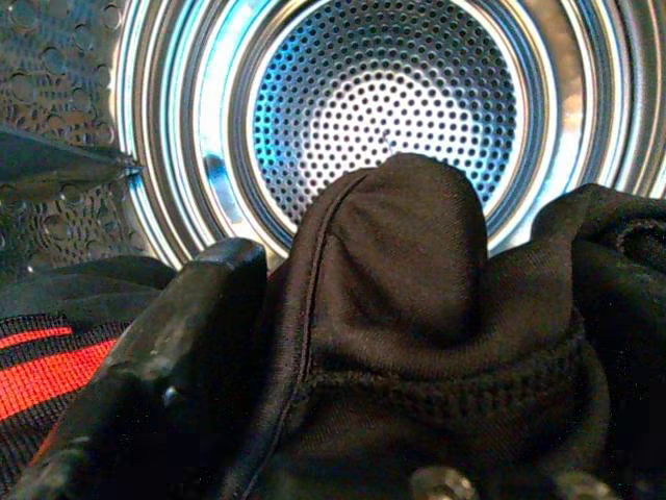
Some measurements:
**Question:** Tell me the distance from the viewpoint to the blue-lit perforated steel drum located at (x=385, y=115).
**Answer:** 508 mm

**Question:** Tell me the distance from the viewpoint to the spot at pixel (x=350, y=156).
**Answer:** 519 mm

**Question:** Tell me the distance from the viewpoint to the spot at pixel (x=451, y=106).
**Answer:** 493 mm

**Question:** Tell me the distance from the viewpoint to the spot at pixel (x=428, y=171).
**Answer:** 88 mm

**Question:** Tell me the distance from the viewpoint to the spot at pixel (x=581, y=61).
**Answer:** 433 mm

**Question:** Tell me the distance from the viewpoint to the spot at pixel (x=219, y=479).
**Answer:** 67 mm

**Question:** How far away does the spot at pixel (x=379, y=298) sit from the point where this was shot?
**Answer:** 80 mm

